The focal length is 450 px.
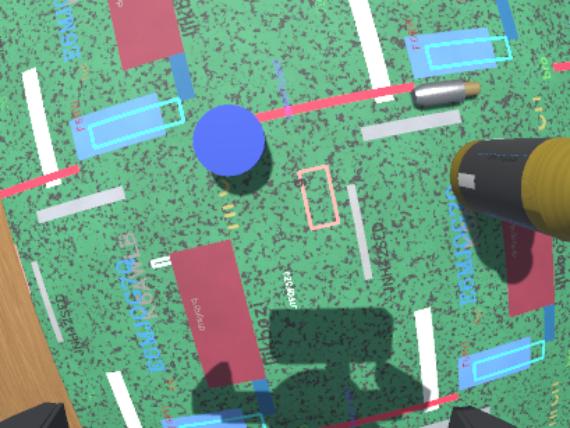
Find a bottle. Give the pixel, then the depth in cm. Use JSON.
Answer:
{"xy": [562, 188], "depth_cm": 16.9}

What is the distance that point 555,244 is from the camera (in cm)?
30.1

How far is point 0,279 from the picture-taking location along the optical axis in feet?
2.96

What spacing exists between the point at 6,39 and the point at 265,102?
0.659 feet

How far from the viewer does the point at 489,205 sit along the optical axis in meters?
0.24

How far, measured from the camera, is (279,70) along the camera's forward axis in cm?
28.0

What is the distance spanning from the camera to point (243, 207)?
29.2cm

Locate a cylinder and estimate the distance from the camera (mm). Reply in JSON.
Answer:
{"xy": [229, 140], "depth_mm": 245}

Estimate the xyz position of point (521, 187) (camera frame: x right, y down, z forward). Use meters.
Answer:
(0.115, -0.014, 0.197)

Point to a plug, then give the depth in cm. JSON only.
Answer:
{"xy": [443, 91], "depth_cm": 27.0}

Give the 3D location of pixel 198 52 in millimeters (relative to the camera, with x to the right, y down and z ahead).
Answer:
(-55, -107, 277)

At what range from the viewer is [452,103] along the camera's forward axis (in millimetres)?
286

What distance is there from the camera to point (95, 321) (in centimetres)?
30.0

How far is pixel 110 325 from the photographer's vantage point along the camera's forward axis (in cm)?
30.0

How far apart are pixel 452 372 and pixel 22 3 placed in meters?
0.43
